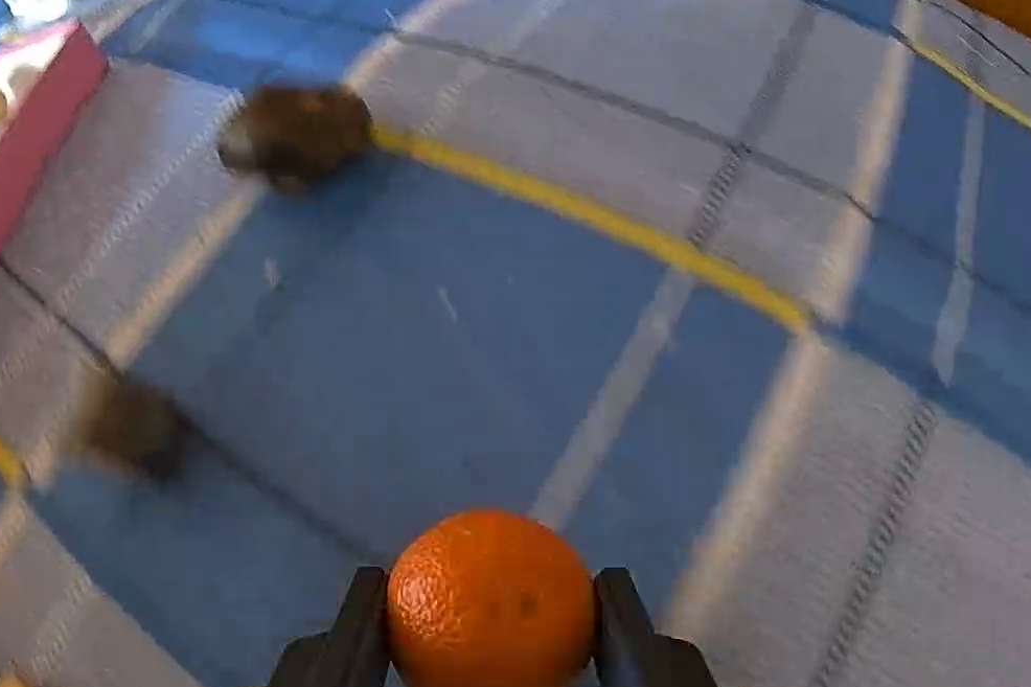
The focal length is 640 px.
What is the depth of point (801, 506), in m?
0.141
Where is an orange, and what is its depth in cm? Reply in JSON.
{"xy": [489, 595], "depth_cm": 10.0}
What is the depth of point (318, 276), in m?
0.178
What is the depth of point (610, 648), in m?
0.099
